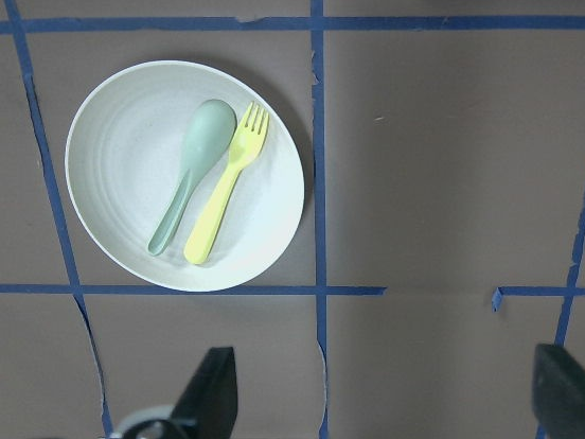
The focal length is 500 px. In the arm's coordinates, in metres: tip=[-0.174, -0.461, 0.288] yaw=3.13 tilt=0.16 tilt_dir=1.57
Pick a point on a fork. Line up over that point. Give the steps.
Fork: pixel (250, 130)
Going straight down, the gripper lands at: (367, 161)
Error right in the image ≈ -0.095 m
Error up in the image ≈ 0.031 m
Image right, in the arm's axes = (cos(yaw), sin(yaw)) = (cos(3.13), sin(3.13)) = (-1.000, 0.012)
Image up, in the arm's axes = (-sin(yaw), cos(yaw)) = (-0.012, -1.000)
Move = error right × image right + error up × image up = -0.095 × (-1.000, 0.012) + 0.031 × (-0.012, -1.000) = (0.095, -0.032) m
Target = tip + move = (-0.174, -0.461) + (0.095, -0.032) = (-0.079, -0.493) m
Distance to move = √(0.095² + (-0.032)²) = 0.100 m
Lined up to begin with (within 0.02 m)? 0.100 ≥ 0.02, so no
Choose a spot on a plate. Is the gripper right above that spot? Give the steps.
Plate: pixel (123, 143)
Going straight down, the gripper lands at: (367, 161)
Error right in the image ≈ -0.209 m
Error up in the image ≈ 0.020 m
Image right, in the arm's axes = (cos(yaw), sin(yaw)) = (cos(3.13), sin(3.13)) = (-1.000, 0.012)
Image up, in the arm's axes = (-sin(yaw), cos(yaw)) = (-0.012, -1.000)
Move = error right × image right + error up × image up = -0.209 × (-1.000, 0.012) + 0.020 × (-0.012, -1.000) = (0.209, -0.023) m
Target = tip + move = (-0.174, -0.461) + (0.209, -0.023) = (0.035, -0.484) m
Distance to move = √(0.209² + (-0.023)²) = 0.210 m
Lined up (within 0.02 m)? 0.210 ≥ 0.02, so no
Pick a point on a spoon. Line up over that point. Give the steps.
Spoon: pixel (210, 129)
Going straight down, the gripper lands at: (367, 161)
Error right in the image ≈ -0.127 m
Error up in the image ≈ 0.033 m
Image right, in the arm's axes = (cos(yaw), sin(yaw)) = (cos(3.13), sin(3.13)) = (-1.000, 0.012)
Image up, in the arm's axes = (-sin(yaw), cos(yaw)) = (-0.012, -1.000)
Move = error right × image right + error up × image up = -0.127 × (-1.000, 0.012) + 0.033 × (-0.012, -1.000) = (0.127, -0.035) m
Target = tip + move = (-0.174, -0.461) + (0.127, -0.035) = (-0.047, -0.496) m
Distance to move = √(0.127² + (-0.035)²) = 0.132 m
Lined up to begin with (within 0.02 m)? 0.132 ≥ 0.02, so no
